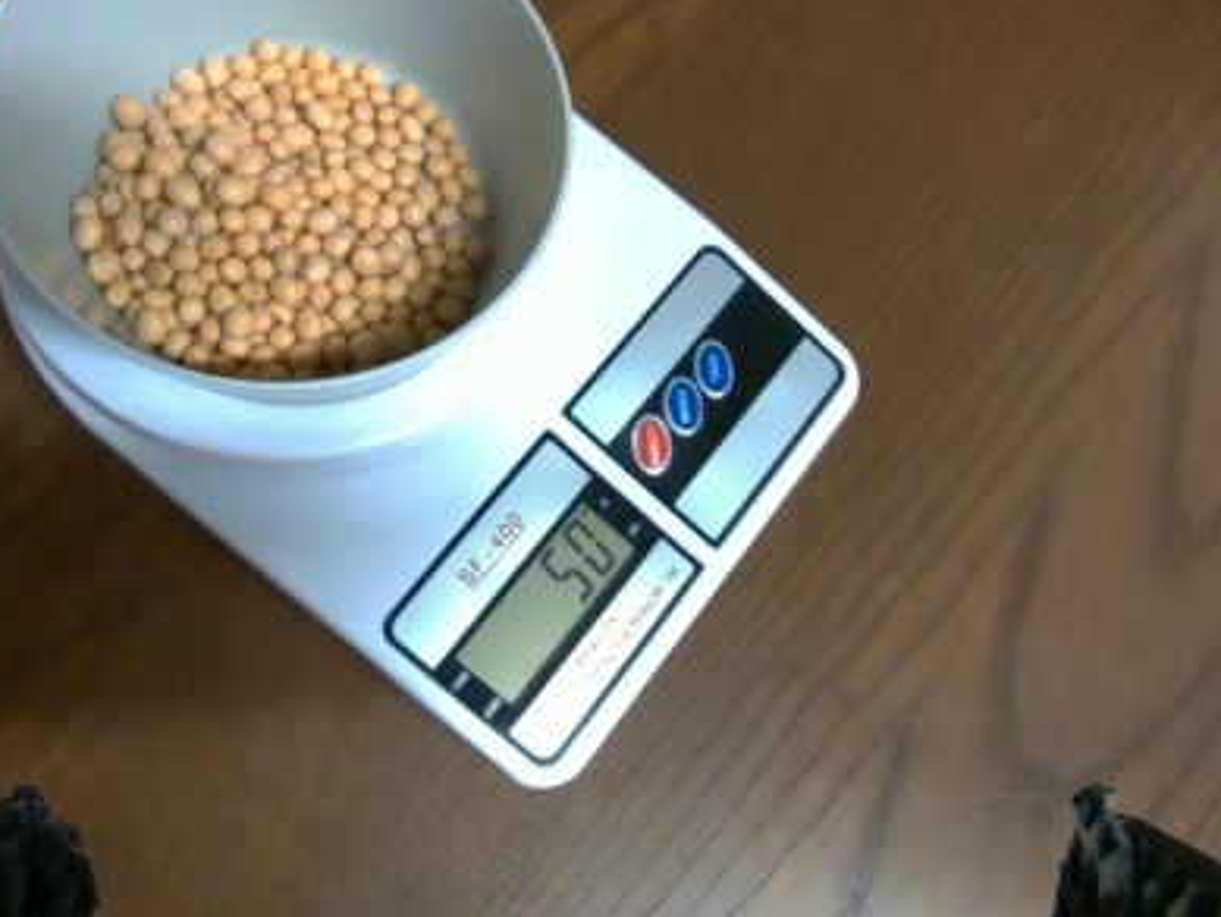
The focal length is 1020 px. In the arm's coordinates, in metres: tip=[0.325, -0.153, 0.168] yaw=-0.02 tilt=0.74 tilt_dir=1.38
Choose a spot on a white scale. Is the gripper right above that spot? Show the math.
White scale: pixel (513, 551)
Going straight down, the gripper lands at: (470, 820)
Gap right in the picture: about 0.008 m
Gap up in the picture: about 0.067 m
Picture right, in the arm's axes = (cos(yaw), sin(yaw)) = (cos(-0.02), sin(-0.02)) = (1.000, -0.020)
Picture up, in the arm's axes = (-sin(yaw), cos(yaw)) = (0.020, 1.000)
Move = gap right * picture right + gap up * picture up = 0.008 * (1.000, -0.020) + 0.067 * (0.020, 1.000) = (0.009, 0.067) m
New position = tip + move = (0.325, -0.153) + (0.009, 0.067) = (0.334, -0.086) m
Distance to move = sqrt(0.009^2 + 0.067^2) = 0.068 m
Lined up (within 0.02 m)? 0.068 >= 0.02, so no
